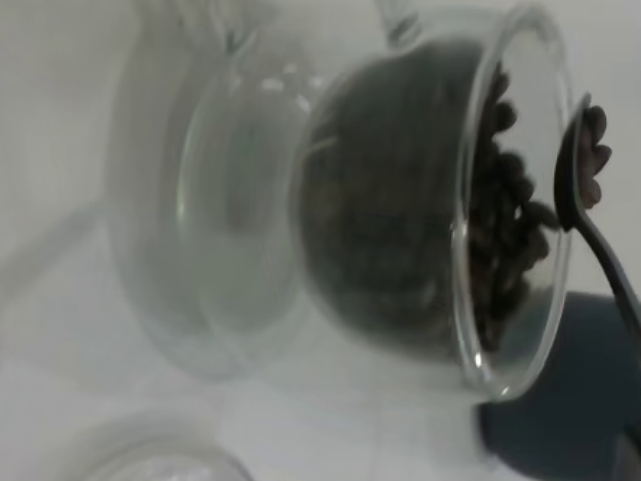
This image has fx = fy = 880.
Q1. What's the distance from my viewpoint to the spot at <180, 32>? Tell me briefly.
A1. It's about 22.5 cm away.

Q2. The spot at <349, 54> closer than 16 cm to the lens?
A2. No.

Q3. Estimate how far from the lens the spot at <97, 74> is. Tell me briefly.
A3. Roughly 20.2 cm from the viewpoint.

